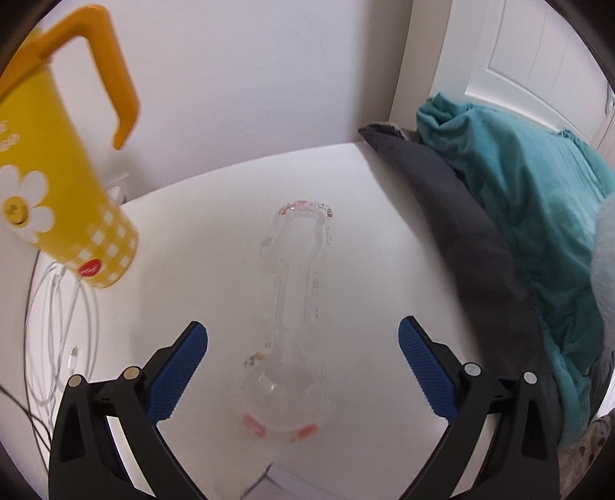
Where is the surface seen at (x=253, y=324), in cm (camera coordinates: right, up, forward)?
(-3.5, -4.6, 15.7)

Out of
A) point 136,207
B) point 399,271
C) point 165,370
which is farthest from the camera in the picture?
point 136,207

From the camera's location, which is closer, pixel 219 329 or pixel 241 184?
pixel 219 329

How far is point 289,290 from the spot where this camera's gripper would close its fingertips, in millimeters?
41

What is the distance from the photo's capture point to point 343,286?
17.0cm

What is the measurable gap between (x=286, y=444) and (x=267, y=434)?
1.4 centimetres

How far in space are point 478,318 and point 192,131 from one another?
36.5 centimetres

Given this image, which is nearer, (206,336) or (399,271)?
(206,336)

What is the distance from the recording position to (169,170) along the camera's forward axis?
286 millimetres

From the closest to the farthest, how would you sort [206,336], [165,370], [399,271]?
[165,370]
[206,336]
[399,271]

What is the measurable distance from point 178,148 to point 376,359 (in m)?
0.332

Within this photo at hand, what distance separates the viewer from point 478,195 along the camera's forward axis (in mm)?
197

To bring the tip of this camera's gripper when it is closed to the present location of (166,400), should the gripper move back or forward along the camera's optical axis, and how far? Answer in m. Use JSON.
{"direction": "back", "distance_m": 0.067}

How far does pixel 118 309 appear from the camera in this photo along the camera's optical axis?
158 millimetres

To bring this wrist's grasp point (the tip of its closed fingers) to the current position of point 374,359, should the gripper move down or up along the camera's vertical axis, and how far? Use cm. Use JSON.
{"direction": "down", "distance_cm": 3.4}

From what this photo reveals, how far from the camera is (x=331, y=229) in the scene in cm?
19.3

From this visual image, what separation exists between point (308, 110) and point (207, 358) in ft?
1.016

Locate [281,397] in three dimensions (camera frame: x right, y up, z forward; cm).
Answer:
(-1.5, -9.0, 13.3)

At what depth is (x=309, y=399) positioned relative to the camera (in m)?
0.132

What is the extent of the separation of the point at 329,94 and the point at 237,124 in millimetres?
129

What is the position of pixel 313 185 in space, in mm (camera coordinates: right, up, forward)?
(9, 68, 217)

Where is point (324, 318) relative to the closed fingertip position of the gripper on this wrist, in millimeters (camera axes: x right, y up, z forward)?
(14, -7, 28)

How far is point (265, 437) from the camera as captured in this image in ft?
0.389

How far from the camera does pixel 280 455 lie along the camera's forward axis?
112mm

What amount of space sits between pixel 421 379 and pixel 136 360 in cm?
19.3

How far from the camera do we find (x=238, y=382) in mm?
137

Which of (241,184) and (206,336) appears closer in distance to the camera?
(206,336)
